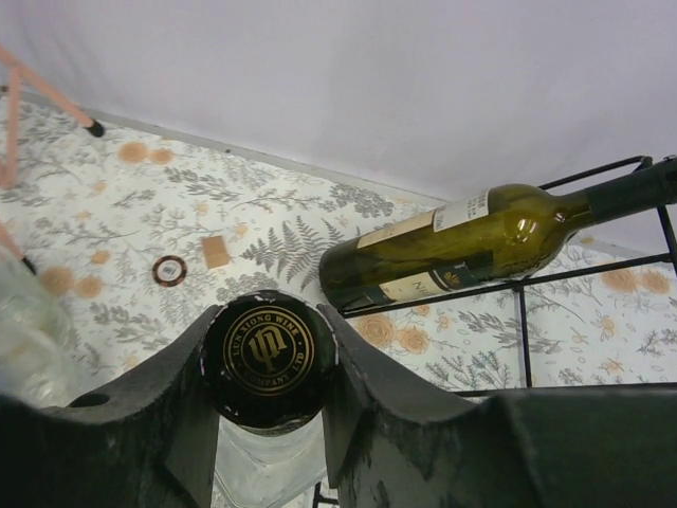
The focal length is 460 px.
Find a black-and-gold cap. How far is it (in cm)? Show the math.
Pixel: (270, 348)
Endpoints: (244, 426), (289, 295)
Size in pixels = √((289 - 244)² + (426 - 295)²) = 139 px
Real size ≈ 3.3 cm
Depth = focal length × real size / size in pixels = 460 × 3.3 / 139 = 10.9 cm
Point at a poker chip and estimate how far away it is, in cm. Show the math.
Pixel: (170, 269)
Endpoints: (152, 271), (186, 271)
Size in pixels = 186 - 152 = 34 px
Real size ≈ 3.9 cm
Depth = focal length × real size / size in pixels = 460 × 3.9 / 34 = 52.8 cm
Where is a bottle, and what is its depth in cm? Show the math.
Pixel: (491, 237)
Endpoints: (497, 188), (519, 276)
Size in pixels = √((519 - 497)² + (276 - 188)²) = 91 px
Real size ≈ 7.1 cm
Depth = focal length × real size / size in pixels = 460 × 7.1 / 91 = 35.9 cm
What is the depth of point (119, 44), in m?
0.54
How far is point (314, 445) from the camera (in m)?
0.41
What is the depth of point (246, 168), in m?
0.60
